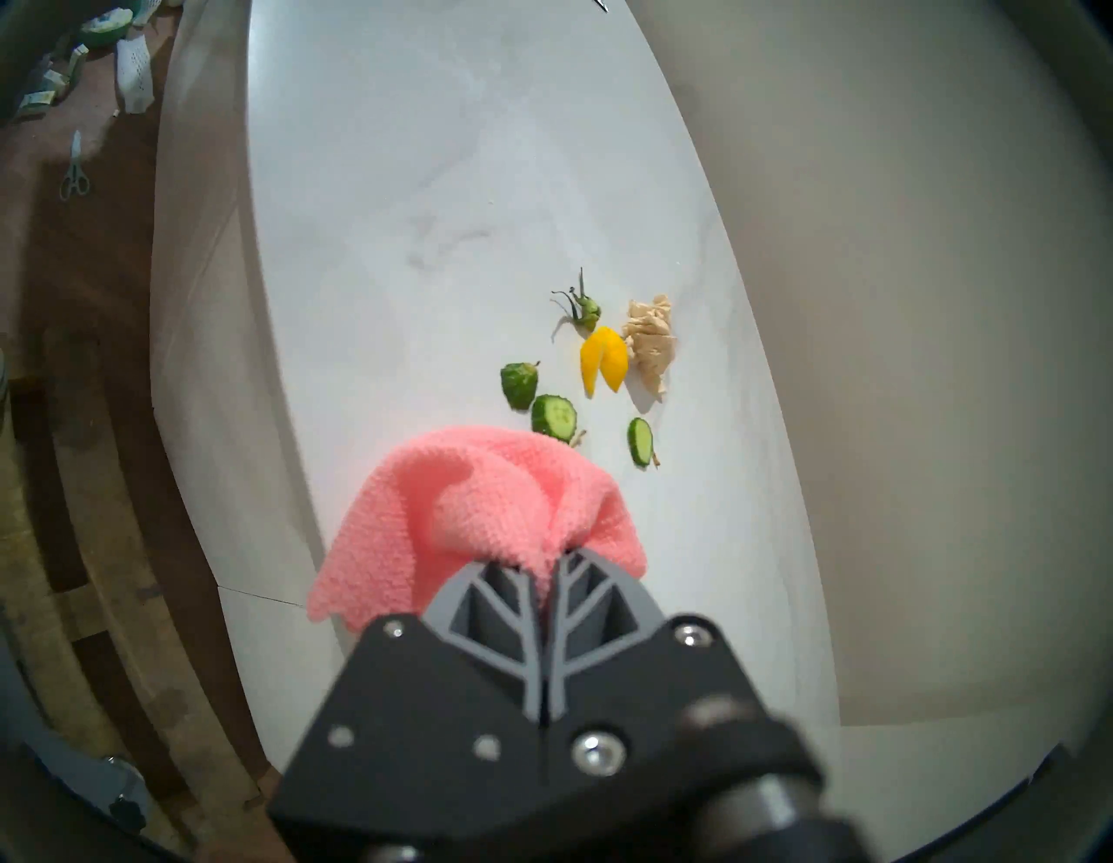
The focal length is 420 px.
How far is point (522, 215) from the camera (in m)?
0.228
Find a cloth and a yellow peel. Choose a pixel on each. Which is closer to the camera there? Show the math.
Cloth: at (481, 505), depth ≈ 10.7 cm
Yellow peel: at (608, 362), depth ≈ 25.5 cm
Depths: 10.7 < 25.5
Closer to the camera: cloth
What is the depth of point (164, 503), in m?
0.604
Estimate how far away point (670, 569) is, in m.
0.272
